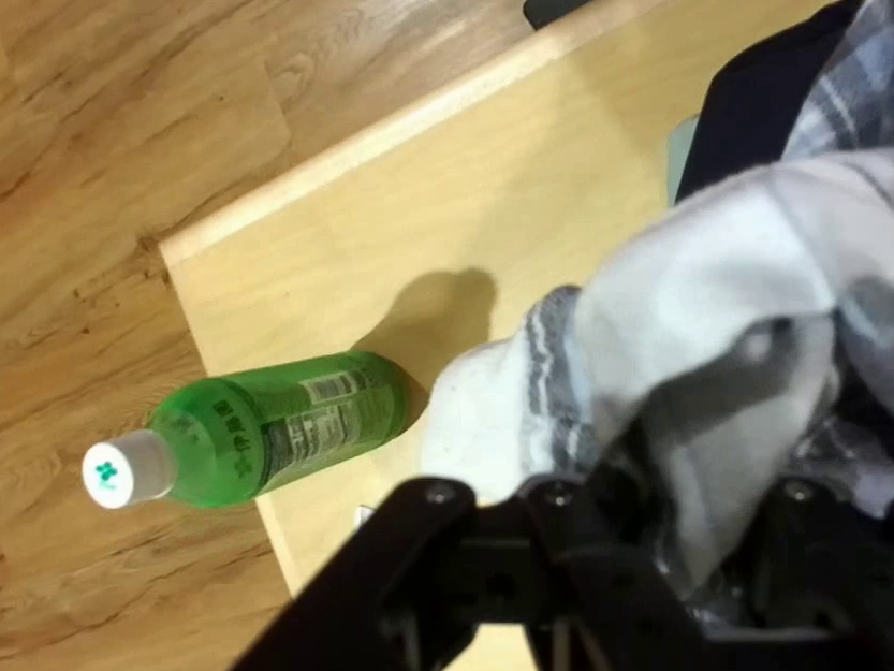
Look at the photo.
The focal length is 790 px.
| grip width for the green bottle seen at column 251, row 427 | 6.3 centimetres |
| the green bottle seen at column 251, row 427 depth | 38.6 centimetres |
